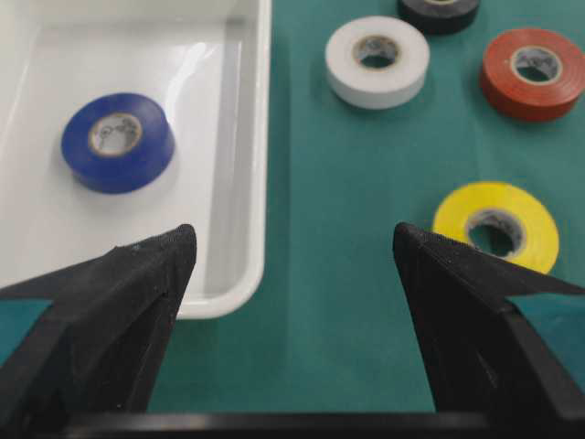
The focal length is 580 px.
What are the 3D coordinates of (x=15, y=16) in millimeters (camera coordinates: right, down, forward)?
(-220, -164, 475)

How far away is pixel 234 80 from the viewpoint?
1.480 ft

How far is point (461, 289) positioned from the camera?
0.101m

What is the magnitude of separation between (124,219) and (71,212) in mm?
39

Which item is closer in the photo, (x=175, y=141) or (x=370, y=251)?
(x=370, y=251)

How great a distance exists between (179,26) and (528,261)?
1.078 ft

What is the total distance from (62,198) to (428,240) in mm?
337

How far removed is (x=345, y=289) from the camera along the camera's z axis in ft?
1.193

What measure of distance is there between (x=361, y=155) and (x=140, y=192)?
158mm

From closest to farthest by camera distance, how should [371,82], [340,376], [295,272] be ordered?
[340,376], [295,272], [371,82]

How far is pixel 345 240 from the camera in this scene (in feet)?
1.248

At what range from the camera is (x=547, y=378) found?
2.83 inches

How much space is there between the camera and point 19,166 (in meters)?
0.424

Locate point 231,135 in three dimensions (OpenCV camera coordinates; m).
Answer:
(-0.038, -0.058, 0.425)

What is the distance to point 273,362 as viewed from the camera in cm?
34.4

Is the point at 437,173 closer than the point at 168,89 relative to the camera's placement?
Yes

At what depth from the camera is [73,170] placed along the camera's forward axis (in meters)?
0.395
